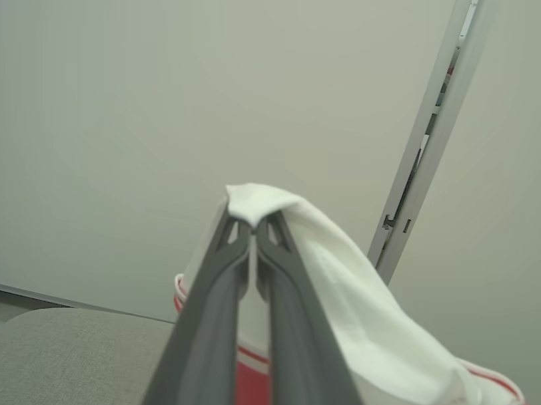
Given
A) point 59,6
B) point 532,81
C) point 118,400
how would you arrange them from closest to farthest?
point 118,400 → point 59,6 → point 532,81

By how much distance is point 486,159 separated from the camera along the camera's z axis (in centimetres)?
75.1

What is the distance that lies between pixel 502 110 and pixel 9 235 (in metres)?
1.206

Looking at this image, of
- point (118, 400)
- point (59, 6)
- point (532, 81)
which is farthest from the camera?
point (532, 81)

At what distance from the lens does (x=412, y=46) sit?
67.0 centimetres

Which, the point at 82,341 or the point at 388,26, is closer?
the point at 82,341

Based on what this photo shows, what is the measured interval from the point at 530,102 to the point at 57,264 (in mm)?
1179

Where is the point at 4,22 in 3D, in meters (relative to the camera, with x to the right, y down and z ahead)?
(-0.564, -0.385, 0.604)

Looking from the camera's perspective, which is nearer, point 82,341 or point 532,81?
point 82,341

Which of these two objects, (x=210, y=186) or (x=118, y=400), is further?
(x=210, y=186)

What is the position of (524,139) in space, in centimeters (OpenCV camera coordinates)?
(55.3, -13.8, 73.5)

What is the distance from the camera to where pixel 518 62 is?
684 millimetres

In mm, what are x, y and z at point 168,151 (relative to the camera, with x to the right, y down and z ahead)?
(-233, -116, 721)

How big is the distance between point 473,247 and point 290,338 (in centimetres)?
89.5

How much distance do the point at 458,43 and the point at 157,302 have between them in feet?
3.044

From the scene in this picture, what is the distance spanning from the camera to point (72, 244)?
0.791m

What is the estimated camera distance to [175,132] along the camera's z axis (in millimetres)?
707

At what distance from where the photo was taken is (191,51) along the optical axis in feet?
2.135

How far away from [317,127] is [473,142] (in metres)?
0.344

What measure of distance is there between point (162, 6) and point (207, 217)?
1.539 ft

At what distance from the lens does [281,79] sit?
0.680 meters

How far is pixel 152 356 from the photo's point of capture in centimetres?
41.8

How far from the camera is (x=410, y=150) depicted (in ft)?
2.432
